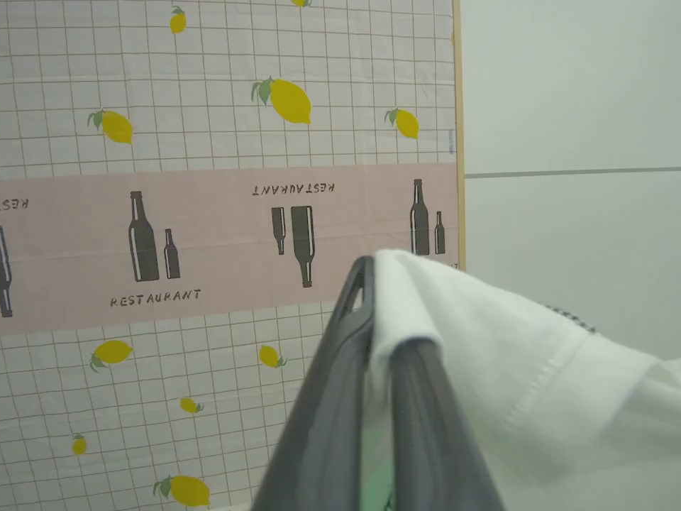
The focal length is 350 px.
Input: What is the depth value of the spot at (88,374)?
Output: Somewhere near 75.3cm.
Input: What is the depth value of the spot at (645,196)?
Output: Somewhere near 113.4cm.
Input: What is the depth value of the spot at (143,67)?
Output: Somewhere near 67.4cm.
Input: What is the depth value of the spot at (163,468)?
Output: Somewhere near 81.1cm.
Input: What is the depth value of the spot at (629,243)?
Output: Somewhere near 114.7cm.
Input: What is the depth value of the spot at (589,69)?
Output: Somewhere near 103.5cm.
